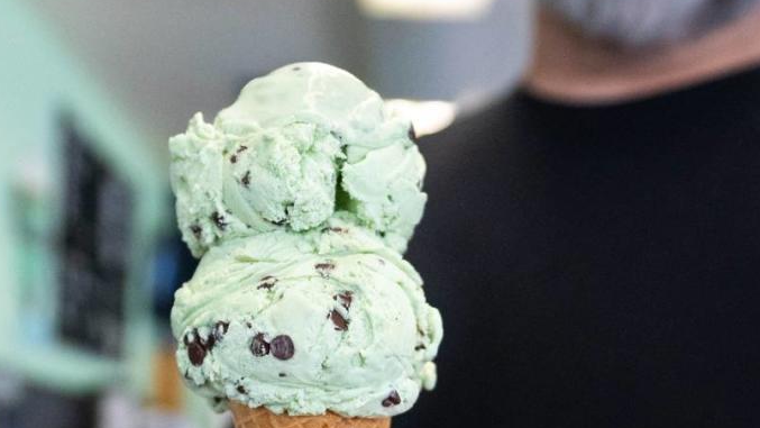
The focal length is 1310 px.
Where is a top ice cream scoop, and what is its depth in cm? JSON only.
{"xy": [298, 162], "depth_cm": 37.3}
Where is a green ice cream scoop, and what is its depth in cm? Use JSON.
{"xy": [308, 325], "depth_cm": 36.7}
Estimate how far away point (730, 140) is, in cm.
56.0
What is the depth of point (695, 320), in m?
0.522
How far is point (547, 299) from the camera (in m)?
0.545
